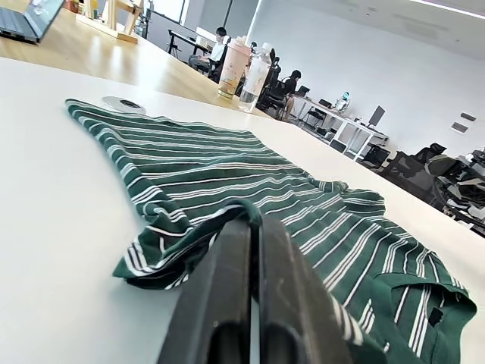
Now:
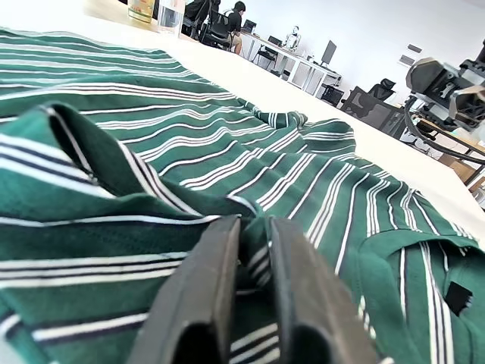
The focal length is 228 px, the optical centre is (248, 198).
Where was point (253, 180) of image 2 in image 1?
[309, 226]
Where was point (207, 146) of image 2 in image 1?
[282, 202]
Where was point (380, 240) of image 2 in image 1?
[391, 276]
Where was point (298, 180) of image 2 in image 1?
[337, 230]
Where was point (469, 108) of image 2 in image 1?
[471, 198]
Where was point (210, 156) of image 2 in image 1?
[284, 208]
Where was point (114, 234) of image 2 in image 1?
moved
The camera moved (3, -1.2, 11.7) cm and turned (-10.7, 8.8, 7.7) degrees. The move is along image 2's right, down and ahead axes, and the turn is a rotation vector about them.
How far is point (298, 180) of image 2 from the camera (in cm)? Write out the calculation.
Same point in image 1: (337, 230)
Lens distortion: small
Without the rotation = (337, 230) rotated by (10.7, -8.8, -7.7) degrees = (299, 177)
Disparity in y = 177 - 180 = -3 px, too small to triangulate
Depth ≈ 18.9 cm
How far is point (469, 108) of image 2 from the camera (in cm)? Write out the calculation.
Same point in image 1: (471, 198)
Lens distortion: small
Without the rotation = (471, 198) rotated by (10.7, -8.8, -7.7) degrees = (411, 133)
Disparity in x = 411 - 469 = -58 px
Pixels from centre = 411 - 248 = 163 px
Depth = (focal length * move right - pixels from centre * move ahead) / disparity = (228 * 3 - 163 * 11.7) / (-58) = (684 - 1907.1) / (-58) = -1223.1 / (-58) = 21.1 cm
